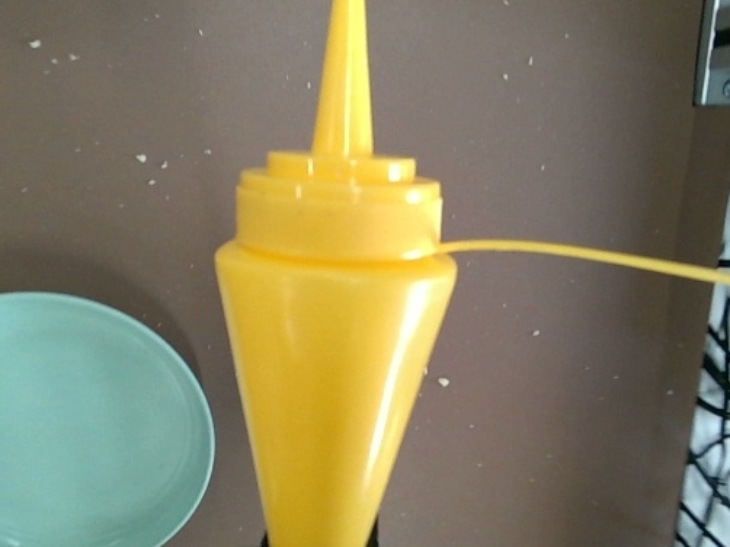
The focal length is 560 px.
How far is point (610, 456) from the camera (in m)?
0.47
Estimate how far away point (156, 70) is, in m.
0.32
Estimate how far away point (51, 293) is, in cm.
33.9
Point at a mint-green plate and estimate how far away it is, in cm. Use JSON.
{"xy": [58, 437], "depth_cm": 36.4}
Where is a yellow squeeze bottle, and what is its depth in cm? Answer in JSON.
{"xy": [336, 281], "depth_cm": 7.8}
